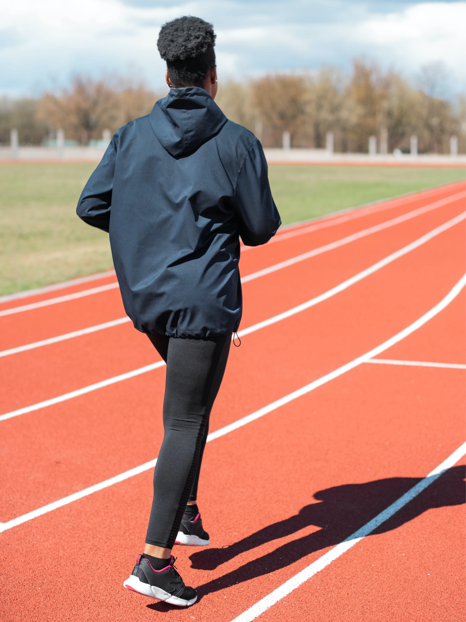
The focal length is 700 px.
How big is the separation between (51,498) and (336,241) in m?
11.1

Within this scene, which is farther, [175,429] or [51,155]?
[51,155]

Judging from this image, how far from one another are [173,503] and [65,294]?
293 inches

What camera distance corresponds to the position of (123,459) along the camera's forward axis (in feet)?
14.0

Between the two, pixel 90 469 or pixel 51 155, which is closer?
pixel 90 469

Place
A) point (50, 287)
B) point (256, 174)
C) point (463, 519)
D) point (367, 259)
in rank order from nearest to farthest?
point (256, 174)
point (463, 519)
point (50, 287)
point (367, 259)

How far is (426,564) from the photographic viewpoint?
3068 millimetres

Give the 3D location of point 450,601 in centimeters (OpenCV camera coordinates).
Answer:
(87, 116, 279)

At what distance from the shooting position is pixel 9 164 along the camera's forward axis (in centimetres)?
5656

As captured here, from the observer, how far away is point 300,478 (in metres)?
4.03

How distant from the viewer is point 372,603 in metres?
2.77

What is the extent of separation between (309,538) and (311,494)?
1.73 ft

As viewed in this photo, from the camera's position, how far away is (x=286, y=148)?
73.8 m

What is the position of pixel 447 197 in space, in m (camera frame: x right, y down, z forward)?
(7.42, -3.93, 24.09)

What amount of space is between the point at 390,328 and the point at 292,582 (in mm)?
5240

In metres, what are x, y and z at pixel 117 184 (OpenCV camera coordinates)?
(-0.41, -0.45, 2.46)

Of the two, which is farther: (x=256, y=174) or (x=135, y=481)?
(x=135, y=481)

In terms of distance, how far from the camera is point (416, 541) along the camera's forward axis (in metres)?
3.28

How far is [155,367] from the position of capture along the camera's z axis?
6277mm

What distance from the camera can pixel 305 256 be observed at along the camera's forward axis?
1235cm

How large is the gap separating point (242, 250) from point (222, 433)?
855cm

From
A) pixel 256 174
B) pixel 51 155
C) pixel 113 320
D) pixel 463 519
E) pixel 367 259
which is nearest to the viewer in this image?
pixel 256 174

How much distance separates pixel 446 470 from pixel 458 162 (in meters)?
62.9
